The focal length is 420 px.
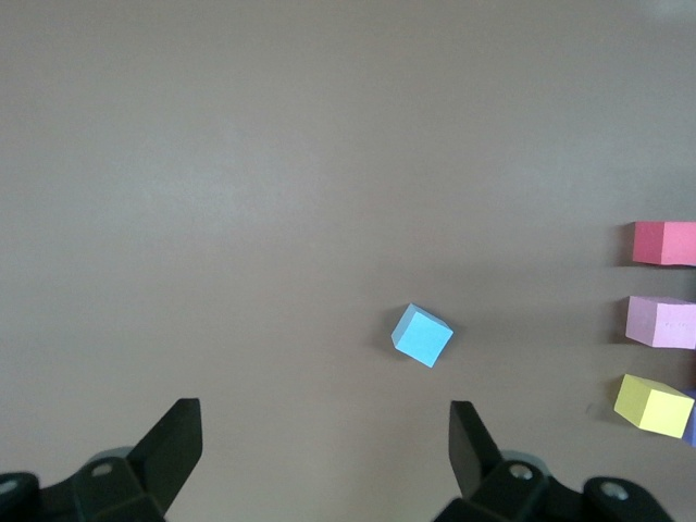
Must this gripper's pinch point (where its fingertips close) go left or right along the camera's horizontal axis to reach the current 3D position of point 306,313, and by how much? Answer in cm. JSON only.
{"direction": "left", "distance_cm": 5.9}

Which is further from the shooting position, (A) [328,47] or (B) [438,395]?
(B) [438,395]

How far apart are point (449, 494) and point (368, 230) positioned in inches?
17.40

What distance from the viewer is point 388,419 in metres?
0.659

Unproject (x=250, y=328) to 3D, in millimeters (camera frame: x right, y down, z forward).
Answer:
(-155, 97, 648)

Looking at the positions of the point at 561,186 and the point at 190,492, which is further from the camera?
the point at 190,492

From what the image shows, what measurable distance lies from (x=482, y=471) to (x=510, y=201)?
0.568m

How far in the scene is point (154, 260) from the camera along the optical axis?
2.097 feet

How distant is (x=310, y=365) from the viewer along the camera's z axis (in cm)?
65.3

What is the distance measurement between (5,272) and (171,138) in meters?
0.332

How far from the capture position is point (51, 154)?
0.625 meters

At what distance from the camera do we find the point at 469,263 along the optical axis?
2.078 ft

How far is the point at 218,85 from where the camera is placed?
2.008 feet

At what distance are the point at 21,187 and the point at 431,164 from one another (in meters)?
0.617

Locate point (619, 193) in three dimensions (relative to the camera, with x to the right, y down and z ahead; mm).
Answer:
(398, -108, 620)

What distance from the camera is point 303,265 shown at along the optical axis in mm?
637

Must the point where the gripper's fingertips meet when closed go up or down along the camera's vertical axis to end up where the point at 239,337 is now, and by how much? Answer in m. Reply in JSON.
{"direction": "down", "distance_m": 0.049}

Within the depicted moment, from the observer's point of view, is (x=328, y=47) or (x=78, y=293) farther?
(x=78, y=293)

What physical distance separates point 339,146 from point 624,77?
42.4 centimetres

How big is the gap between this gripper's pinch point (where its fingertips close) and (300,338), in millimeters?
492

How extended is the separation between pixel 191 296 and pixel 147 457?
1.841ft

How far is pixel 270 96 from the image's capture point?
24.12 inches

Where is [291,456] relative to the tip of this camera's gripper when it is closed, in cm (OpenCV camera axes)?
(-8.4, 24.1, 50.4)

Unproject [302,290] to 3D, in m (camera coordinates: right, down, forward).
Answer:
(-0.074, 0.038, 0.641)

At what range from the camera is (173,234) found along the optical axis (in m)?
0.635
